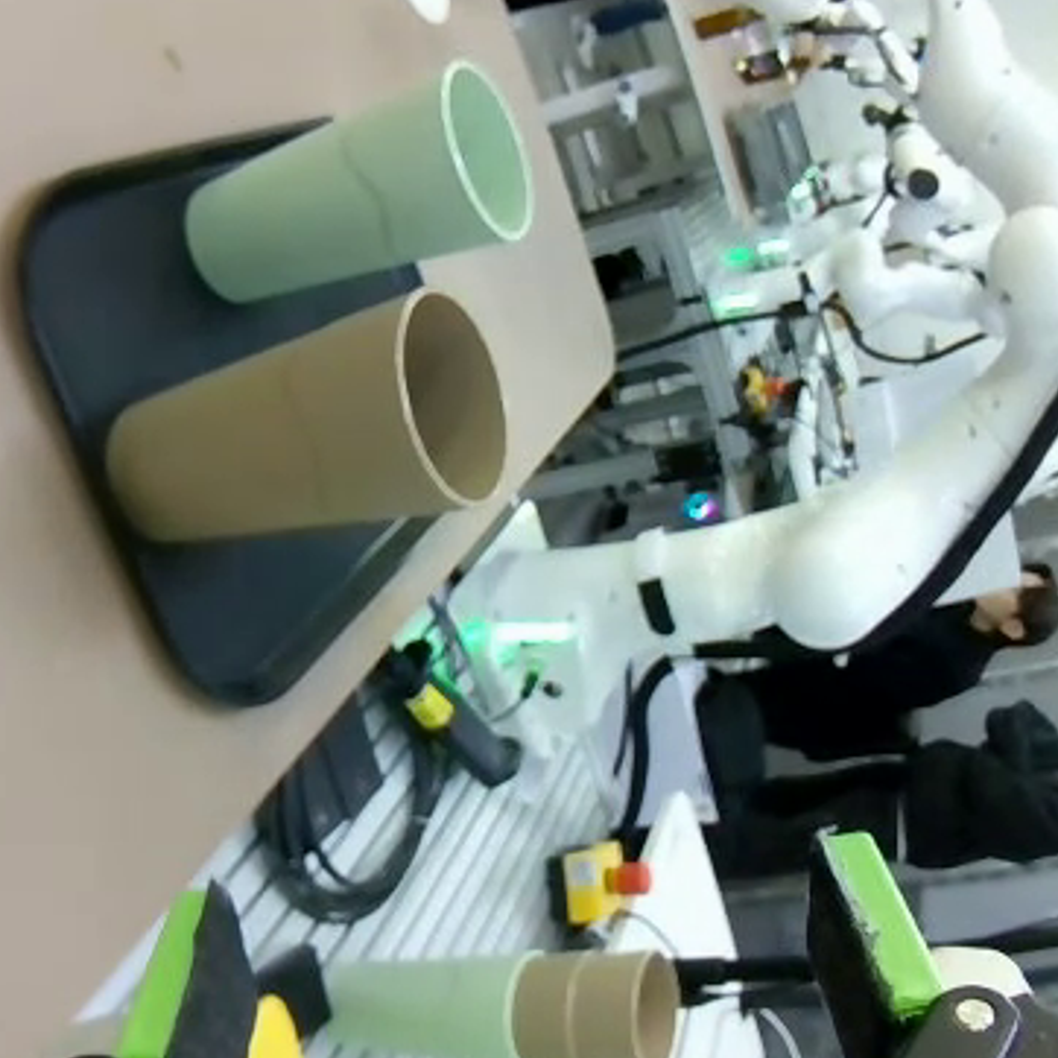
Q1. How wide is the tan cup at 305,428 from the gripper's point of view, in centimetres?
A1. Approx. 7.0 cm

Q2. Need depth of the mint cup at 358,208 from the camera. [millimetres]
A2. Approx. 443 mm

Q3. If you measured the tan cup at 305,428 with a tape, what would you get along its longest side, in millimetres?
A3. Approx. 165 mm

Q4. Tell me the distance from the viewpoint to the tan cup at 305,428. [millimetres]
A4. Approx. 370 mm

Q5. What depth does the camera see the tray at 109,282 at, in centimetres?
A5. Approx. 43.4 cm

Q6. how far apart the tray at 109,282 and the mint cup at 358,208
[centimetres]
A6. Approx. 11.4 cm

